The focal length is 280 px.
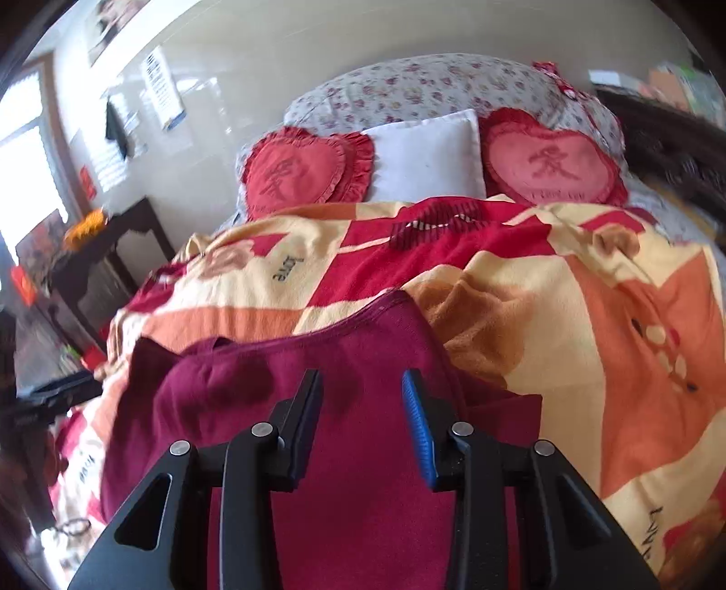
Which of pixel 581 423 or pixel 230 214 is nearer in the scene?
pixel 581 423

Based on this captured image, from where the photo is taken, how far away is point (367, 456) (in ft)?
0.48

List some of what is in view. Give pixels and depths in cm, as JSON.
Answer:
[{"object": "blanket", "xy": [590, 318], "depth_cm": 17.4}, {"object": "garment", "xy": [363, 477], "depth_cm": 14.0}]

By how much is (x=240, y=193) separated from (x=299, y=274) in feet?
2.40

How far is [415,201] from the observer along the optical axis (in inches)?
22.62

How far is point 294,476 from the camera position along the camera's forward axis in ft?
0.21

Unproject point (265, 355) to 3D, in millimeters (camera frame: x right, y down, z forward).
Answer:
(-78, 40, 210)

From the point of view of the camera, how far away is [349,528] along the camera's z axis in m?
0.12

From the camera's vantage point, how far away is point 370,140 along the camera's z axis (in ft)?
2.00

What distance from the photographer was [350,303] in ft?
0.86

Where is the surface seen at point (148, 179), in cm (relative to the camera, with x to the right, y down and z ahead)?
(-130.0, -75.4, 118.7)

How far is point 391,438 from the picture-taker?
0.15 m

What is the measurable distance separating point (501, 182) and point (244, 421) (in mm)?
707

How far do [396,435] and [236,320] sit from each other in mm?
220

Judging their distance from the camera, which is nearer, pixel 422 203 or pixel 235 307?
pixel 235 307

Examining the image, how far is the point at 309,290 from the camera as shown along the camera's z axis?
12.17 inches

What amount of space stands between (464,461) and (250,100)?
4.411 ft

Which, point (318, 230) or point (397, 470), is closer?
point (397, 470)
